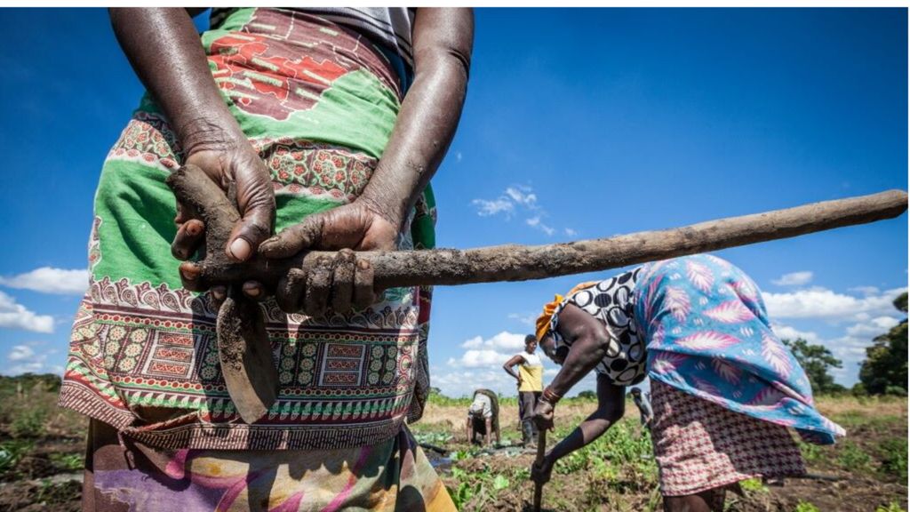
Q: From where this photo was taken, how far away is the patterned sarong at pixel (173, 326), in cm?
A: 68 cm, roughly.
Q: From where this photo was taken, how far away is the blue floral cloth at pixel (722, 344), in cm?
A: 126 cm, roughly.
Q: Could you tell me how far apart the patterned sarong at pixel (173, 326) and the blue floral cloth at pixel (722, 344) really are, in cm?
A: Roughly 110 cm in a straight line.
